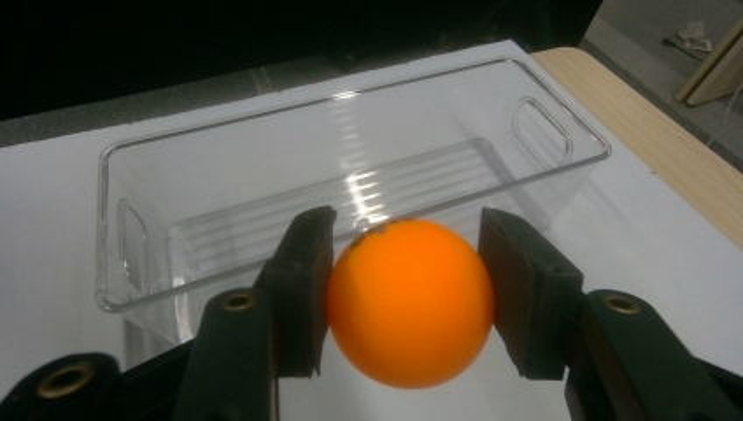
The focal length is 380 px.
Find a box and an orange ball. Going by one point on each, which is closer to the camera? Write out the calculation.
Box: at (424, 142), depth ≈ 29.5 cm
Orange ball: at (410, 297), depth ≈ 6.4 cm
Comparison: 6.4 < 29.5
Answer: orange ball
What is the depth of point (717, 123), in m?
1.362
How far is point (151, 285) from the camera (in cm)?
20.5
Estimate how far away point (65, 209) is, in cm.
26.1
